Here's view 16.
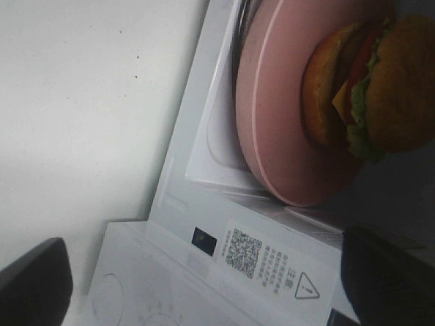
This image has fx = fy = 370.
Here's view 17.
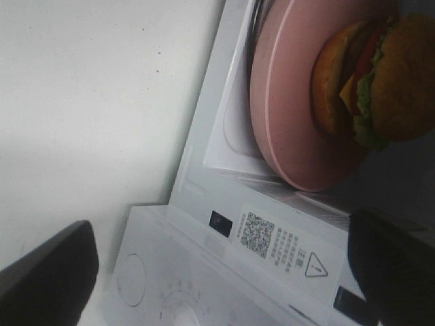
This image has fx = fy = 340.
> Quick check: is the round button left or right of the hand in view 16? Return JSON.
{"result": "left"}
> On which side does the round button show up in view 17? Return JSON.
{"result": "left"}
